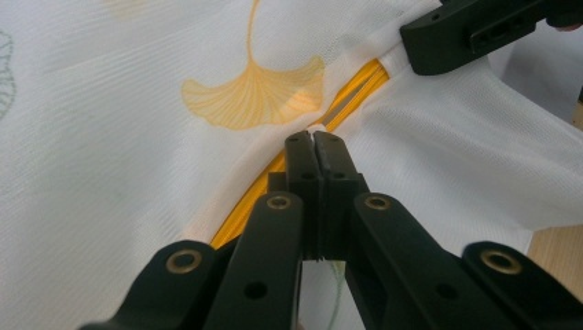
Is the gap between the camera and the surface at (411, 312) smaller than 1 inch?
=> No
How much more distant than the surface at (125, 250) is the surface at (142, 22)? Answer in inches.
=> About 1.0 inches
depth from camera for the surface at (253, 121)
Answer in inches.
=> About 4.4 inches
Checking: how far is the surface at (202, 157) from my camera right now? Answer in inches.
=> About 4.3 inches
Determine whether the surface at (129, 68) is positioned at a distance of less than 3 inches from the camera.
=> No
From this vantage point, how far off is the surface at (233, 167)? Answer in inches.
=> About 4.1 inches
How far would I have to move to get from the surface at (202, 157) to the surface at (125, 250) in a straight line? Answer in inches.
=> About 1.6 inches
